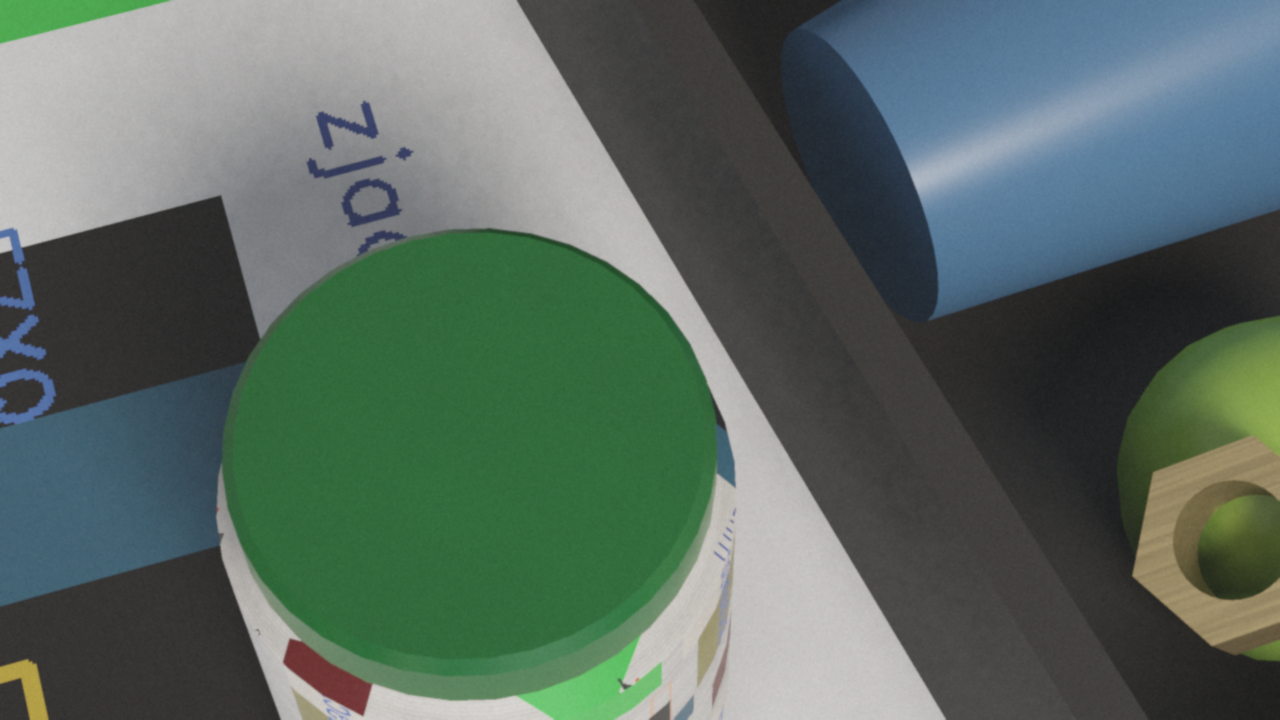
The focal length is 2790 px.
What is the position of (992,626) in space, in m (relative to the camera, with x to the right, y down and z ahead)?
(0.062, 0.046, 0.486)

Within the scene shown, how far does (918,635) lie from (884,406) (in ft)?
0.21

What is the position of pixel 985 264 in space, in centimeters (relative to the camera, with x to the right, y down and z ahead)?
(6.5, -1.8, 52.7)

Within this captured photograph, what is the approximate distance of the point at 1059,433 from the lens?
56.8cm

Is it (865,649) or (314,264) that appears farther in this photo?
(314,264)

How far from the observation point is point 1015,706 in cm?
49.4

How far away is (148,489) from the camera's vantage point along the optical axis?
567 mm

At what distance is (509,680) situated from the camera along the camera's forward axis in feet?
1.42

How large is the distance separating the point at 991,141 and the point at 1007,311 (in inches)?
2.88

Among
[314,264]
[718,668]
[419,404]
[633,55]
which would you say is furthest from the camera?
[314,264]

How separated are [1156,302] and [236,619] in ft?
0.66

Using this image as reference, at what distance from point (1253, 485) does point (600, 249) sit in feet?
0.54

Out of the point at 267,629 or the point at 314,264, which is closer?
the point at 267,629

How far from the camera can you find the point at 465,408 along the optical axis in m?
0.45

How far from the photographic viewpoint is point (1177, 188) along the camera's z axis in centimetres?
52.9

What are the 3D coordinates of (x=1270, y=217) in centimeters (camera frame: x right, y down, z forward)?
(13.4, -3.0, 59.0)

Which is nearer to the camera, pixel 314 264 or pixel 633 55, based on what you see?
pixel 633 55

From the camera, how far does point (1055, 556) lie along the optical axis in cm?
55.5

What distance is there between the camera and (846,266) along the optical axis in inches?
19.83

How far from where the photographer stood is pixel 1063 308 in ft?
1.91

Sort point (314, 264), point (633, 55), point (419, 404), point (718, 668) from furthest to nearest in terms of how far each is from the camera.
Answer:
point (314, 264)
point (633, 55)
point (718, 668)
point (419, 404)

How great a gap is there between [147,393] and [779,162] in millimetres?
149

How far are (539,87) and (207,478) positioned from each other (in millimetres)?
115
